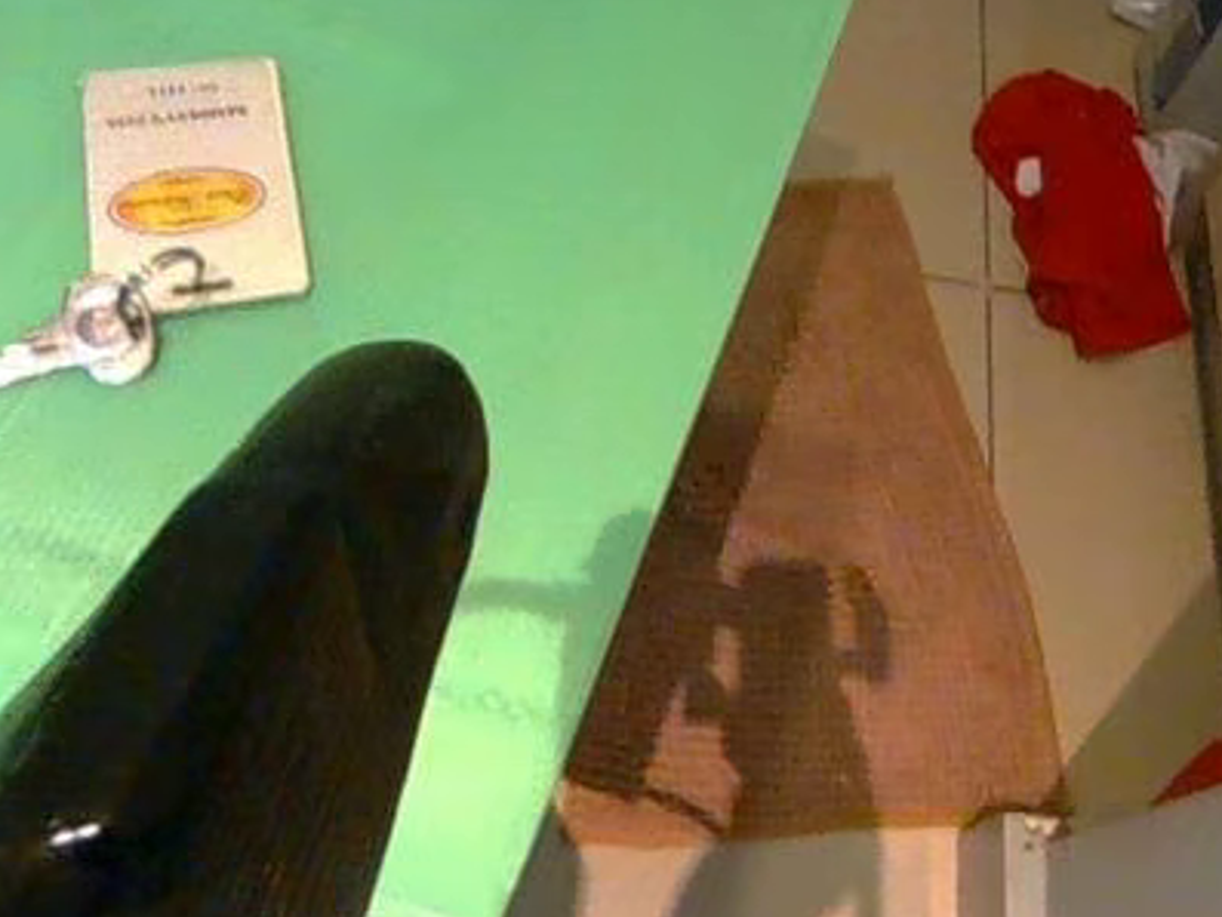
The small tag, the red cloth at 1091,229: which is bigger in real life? the red cloth
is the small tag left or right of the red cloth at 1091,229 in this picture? left
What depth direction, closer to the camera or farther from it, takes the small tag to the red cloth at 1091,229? farther
